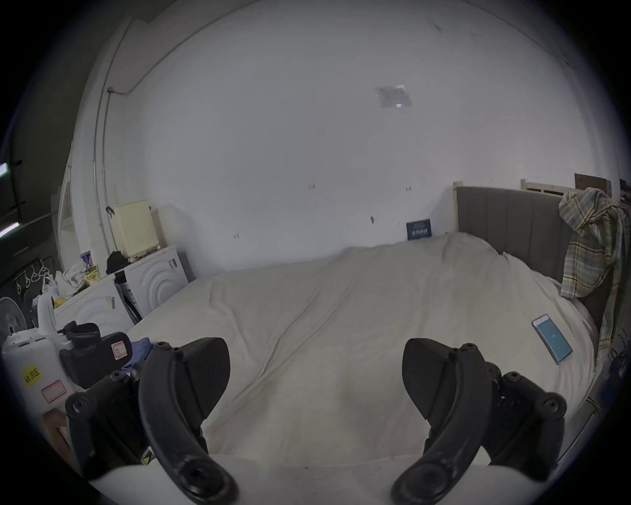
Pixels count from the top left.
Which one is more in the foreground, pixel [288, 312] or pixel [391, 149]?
pixel [288, 312]

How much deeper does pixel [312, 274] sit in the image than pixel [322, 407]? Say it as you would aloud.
sixty-six centimetres

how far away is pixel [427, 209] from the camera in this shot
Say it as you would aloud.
one hundred seven centimetres

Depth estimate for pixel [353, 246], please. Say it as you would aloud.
one hundred twenty-two centimetres

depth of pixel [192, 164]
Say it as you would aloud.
one hundred twenty-one centimetres

